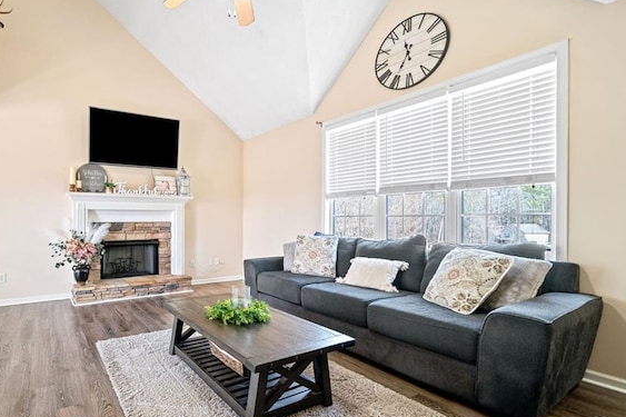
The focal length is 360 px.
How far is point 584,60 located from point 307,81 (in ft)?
9.34

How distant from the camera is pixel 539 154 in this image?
285 cm

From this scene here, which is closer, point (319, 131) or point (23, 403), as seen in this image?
point (23, 403)

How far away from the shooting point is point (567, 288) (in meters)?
2.50

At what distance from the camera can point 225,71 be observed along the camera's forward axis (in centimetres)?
516

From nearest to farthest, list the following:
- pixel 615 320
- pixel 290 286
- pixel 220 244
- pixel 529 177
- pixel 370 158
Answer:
1. pixel 615 320
2. pixel 529 177
3. pixel 290 286
4. pixel 370 158
5. pixel 220 244

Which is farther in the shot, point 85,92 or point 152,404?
point 85,92

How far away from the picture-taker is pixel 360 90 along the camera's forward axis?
4.27 metres

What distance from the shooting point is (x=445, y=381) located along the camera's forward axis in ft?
7.29

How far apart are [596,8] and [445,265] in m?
2.02

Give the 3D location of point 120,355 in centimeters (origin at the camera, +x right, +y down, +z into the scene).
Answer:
(-152, 116, 280)

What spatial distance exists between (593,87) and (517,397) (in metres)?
2.10

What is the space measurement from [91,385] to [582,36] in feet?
13.4

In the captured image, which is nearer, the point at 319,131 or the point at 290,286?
the point at 290,286

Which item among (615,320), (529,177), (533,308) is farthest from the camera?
(529,177)

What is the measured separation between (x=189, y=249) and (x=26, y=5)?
13.2ft

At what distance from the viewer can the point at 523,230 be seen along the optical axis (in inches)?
118

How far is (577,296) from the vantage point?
2.38m

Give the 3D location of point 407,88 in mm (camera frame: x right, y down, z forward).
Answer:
(958, -1225, 3743)

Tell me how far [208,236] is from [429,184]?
3.99 meters

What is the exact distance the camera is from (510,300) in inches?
95.4

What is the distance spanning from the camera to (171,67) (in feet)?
18.6

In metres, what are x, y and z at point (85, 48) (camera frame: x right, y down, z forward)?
(-3.25, -2.28, 5.03)
